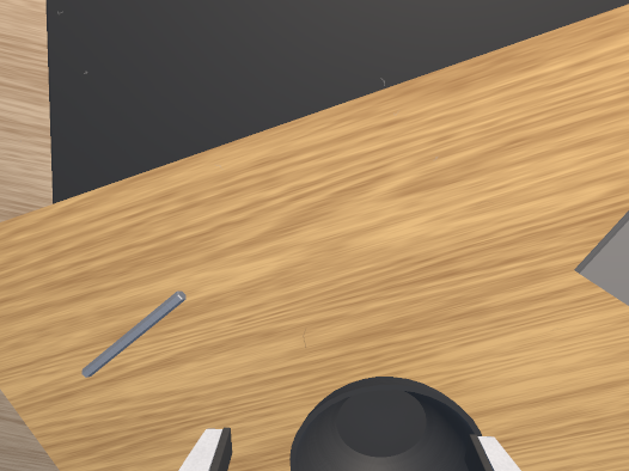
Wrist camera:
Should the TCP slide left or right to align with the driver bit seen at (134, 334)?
Left.
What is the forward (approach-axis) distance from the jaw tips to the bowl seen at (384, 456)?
3.4in.
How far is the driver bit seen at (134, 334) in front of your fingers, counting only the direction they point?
3.5in.
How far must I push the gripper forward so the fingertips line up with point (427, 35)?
3.5in.
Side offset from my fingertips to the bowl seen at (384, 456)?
1.1in to the right.
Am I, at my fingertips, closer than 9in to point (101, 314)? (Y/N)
Y.
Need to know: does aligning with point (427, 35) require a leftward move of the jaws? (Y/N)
N.
